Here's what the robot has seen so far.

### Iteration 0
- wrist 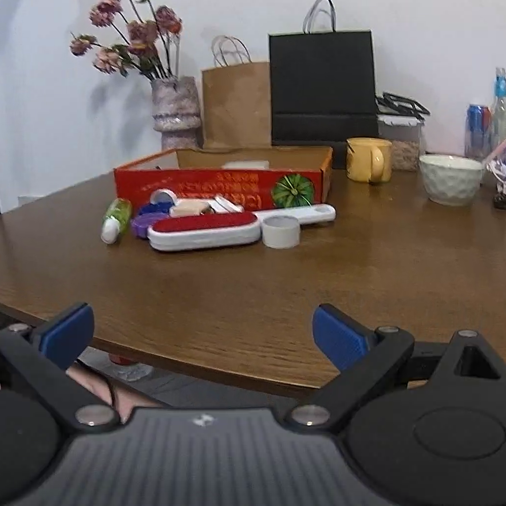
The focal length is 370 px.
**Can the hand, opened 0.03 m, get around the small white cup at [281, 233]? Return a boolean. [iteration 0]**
False


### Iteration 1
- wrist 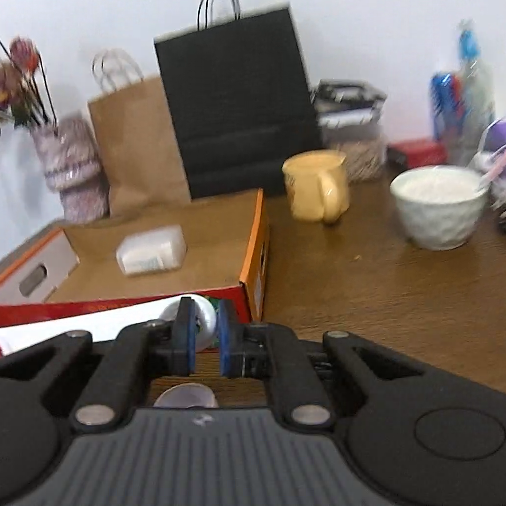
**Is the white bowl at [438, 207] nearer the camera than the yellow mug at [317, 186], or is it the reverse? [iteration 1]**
The white bowl.

